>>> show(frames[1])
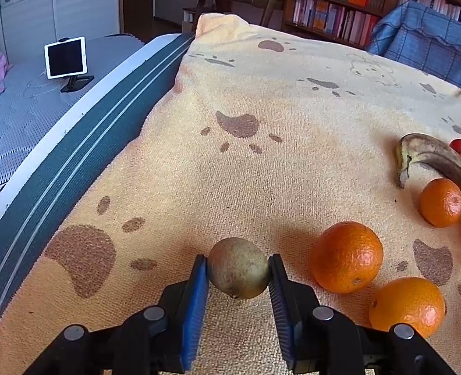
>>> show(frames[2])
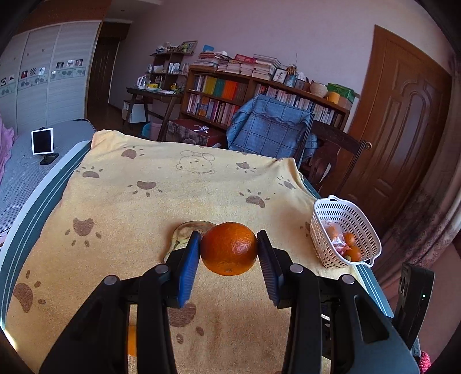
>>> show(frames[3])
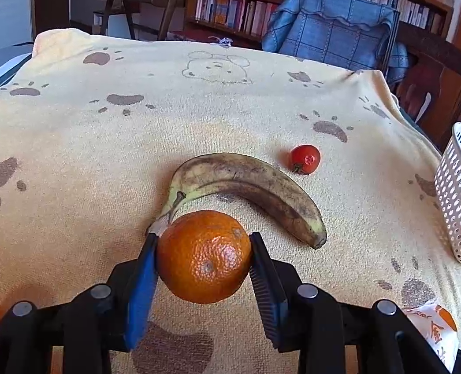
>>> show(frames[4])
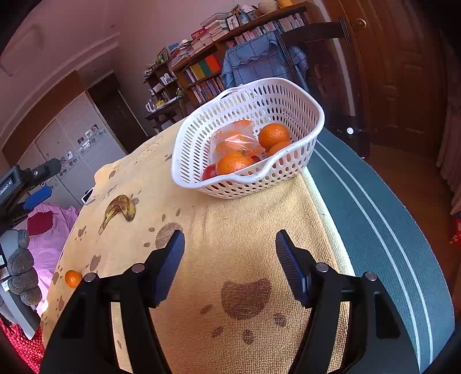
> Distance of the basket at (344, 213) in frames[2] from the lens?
14.5 inches
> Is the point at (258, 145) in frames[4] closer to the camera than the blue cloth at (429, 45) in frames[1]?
Yes
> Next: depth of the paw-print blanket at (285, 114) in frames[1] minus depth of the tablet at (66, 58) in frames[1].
-26.6 inches
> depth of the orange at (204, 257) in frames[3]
3.9 inches
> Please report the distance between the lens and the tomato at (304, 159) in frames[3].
9.1 inches
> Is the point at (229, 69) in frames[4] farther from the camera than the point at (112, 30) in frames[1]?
No
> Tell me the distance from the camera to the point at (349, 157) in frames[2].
46.7 inches
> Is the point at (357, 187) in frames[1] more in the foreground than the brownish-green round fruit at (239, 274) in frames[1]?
No
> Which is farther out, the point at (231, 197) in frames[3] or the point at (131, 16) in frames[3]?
The point at (131, 16) in frames[3]
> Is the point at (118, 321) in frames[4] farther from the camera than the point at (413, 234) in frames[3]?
No
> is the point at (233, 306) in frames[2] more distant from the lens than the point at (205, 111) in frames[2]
No
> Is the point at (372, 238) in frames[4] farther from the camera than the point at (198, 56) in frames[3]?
No
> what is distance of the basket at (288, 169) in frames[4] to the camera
6.4 inches
